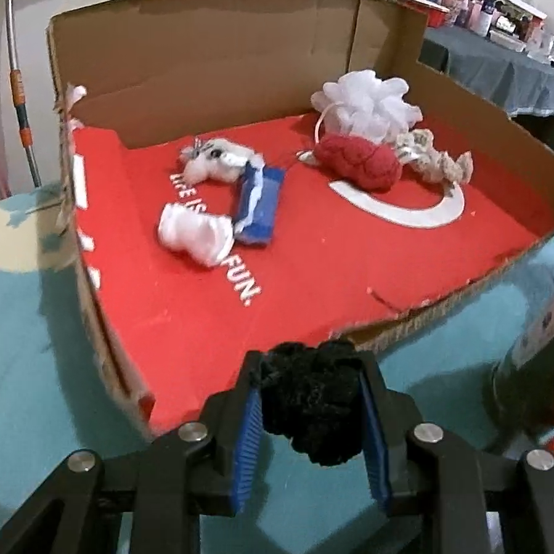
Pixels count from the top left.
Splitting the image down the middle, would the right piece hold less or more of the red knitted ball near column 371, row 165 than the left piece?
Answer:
more
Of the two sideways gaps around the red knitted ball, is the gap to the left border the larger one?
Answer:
yes
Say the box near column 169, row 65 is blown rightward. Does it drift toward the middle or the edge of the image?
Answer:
the middle
